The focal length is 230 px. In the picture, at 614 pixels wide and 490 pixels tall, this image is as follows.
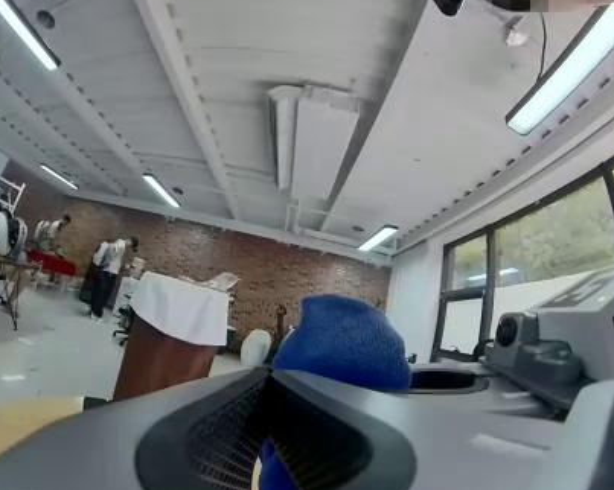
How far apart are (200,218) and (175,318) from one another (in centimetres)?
435.8

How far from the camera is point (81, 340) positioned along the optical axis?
6.246ft

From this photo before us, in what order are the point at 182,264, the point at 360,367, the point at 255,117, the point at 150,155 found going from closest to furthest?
the point at 360,367 → the point at 255,117 → the point at 150,155 → the point at 182,264

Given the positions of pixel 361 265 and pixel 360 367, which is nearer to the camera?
pixel 360 367

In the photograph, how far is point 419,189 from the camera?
294.6 cm

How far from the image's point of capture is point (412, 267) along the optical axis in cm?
407.6

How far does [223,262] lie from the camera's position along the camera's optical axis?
440.7 centimetres

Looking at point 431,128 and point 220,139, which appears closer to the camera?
point 431,128

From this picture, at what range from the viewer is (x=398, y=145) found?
7.650 feet

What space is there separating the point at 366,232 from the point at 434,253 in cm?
127.9

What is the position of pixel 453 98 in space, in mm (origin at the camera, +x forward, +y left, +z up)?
(1645, -1255, 1220)

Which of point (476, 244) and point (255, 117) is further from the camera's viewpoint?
point (476, 244)

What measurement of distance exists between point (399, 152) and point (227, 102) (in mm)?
1911

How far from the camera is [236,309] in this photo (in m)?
4.104

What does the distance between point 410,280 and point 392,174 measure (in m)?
2.085

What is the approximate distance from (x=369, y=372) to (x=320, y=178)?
2691mm

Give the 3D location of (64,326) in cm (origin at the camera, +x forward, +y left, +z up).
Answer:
(198.1, 328.3, -110.6)

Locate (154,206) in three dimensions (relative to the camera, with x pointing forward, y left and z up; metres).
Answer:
(4.564, 3.482, 0.959)

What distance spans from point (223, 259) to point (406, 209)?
3.455m

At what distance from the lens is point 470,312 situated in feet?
8.949

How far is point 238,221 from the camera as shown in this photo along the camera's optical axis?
15.671 ft

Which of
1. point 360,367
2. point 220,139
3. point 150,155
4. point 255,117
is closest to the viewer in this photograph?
point 360,367

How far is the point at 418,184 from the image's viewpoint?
2.862 meters
